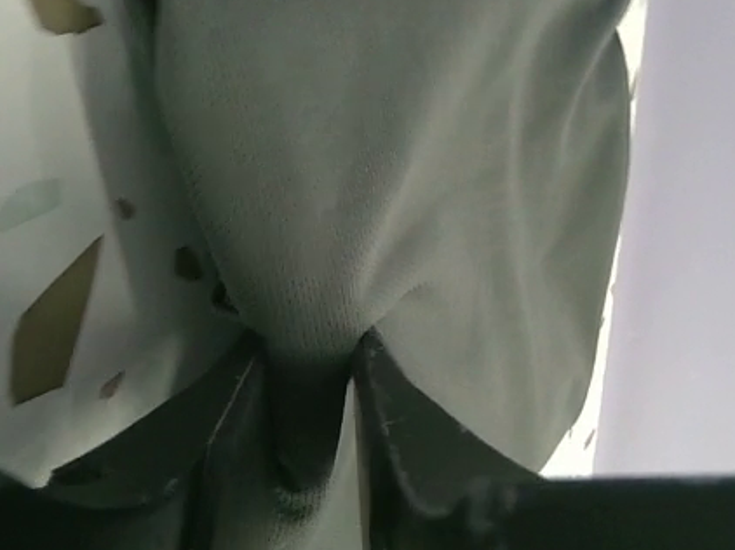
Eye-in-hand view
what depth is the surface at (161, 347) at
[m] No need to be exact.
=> 0.14 m
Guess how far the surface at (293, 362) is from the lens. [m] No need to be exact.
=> 0.12 m
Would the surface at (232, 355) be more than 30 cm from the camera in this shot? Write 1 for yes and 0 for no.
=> 0
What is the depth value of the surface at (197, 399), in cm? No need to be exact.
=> 10 cm
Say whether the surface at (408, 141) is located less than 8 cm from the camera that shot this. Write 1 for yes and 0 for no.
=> 0
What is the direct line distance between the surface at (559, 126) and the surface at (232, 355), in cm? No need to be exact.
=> 18 cm
